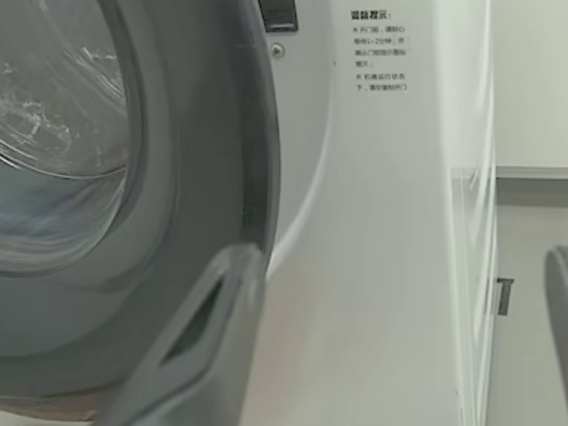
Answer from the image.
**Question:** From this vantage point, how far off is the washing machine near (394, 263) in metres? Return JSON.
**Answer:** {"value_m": 0.436}

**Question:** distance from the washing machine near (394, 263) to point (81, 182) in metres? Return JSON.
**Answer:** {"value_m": 0.225}

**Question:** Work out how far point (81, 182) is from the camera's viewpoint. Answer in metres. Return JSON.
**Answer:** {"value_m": 0.517}

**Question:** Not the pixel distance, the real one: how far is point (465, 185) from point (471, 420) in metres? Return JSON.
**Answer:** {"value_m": 0.181}

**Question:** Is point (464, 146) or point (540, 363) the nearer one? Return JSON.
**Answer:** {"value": "point (464, 146)"}

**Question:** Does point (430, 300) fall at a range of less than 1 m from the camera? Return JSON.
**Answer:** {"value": true}

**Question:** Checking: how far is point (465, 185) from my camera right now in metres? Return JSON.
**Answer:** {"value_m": 0.455}

